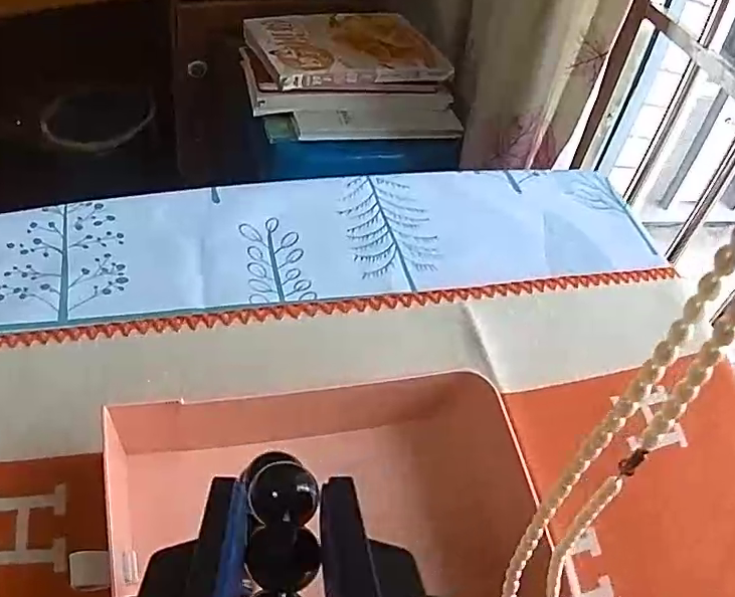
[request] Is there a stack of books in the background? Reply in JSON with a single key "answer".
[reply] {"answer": "yes"}
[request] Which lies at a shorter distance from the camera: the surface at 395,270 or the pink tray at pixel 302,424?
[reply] the pink tray at pixel 302,424
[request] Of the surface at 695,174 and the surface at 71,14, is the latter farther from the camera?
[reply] yep
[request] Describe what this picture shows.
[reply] A dark gripper holds shiny black beads above a pink tray on a patterned cloth, with a string of pearl-like beads to the right and a stack of books near a window behind.
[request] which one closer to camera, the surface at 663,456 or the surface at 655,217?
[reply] the surface at 663,456
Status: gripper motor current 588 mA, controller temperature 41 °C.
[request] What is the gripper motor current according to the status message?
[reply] The gripper motor current is 588 mA.
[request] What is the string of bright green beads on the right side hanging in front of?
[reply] The string of beads on the right is cream-white, not bright green, and it hangs in front of the orange part of the cloth.
